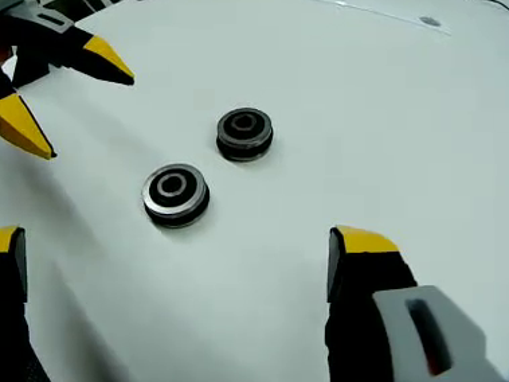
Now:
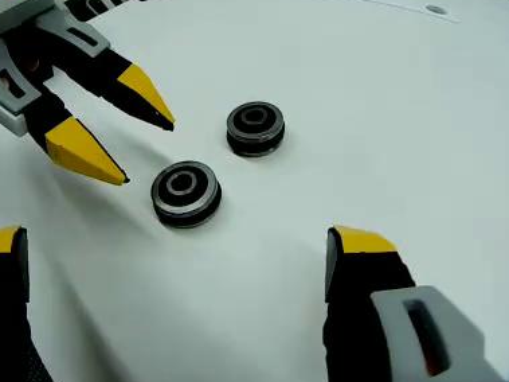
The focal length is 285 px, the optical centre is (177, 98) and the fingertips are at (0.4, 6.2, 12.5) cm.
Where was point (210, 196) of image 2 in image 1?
[199, 198]
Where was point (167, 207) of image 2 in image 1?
[157, 208]
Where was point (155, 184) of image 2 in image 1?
[145, 186]
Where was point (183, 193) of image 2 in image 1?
[173, 194]
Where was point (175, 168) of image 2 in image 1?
[165, 171]
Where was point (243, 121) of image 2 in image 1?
[233, 127]
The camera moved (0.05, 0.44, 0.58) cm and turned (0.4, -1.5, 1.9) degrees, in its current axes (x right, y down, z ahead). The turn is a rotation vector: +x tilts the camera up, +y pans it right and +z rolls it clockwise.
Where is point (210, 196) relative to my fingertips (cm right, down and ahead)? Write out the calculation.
Same point in image 1: (199, 198)
Lens distortion: small
With the camera's turn undone = (199, 198) rotated by (-0.4, 1.5, -1.9) degrees = (210, 200)
Shift in y = 200 - 196 = 4 px, too small to triangulate
Depth ≈ 15.5 cm
Right of the camera ≈ 1.9 cm
Down from the camera ≈ 5.6 cm
From the fingertips = (right, down, depth) - fingertips = (1.9, 5.6, 15.5) - (0.4, 6.2, 12.5) = (1.5, -0.6, 3.0) cm
Between the fingers? no
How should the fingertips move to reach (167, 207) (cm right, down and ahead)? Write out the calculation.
Same point in image 1: (157, 208)
Lens distortion: small
With the camera's turn undone = (157, 208) rotated by (-0.4, 1.5, -1.9) degrees = (168, 211)
Shift in y = 211 - 207 = 4 px, too small to triangulate
Depth ≈ 15.4 cm
Right of the camera ≈ -0.6 cm
Down from the camera ≈ 6.3 cm
From the fingertips = (right, down, depth) - fingertips = (-0.6, 6.3, 15.4) - (0.4, 6.2, 12.5) = (-1.0, 0.1, 2.9) cm
Between the fingers? no
